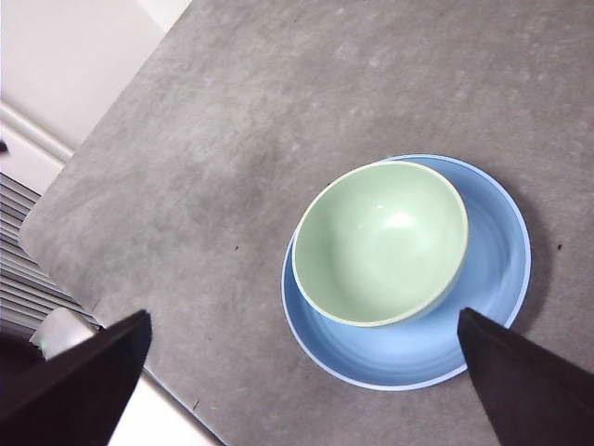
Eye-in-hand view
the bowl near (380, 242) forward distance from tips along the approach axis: 9.2 in
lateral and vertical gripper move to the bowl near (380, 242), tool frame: right by 2.6 in / down by 3.1 in
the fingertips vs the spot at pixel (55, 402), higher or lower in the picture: higher
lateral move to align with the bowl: right by 2.6 in
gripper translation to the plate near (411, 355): right by 3.1 in / down by 5.2 in / forward by 5.9 in
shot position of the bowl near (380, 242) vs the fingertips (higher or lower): higher
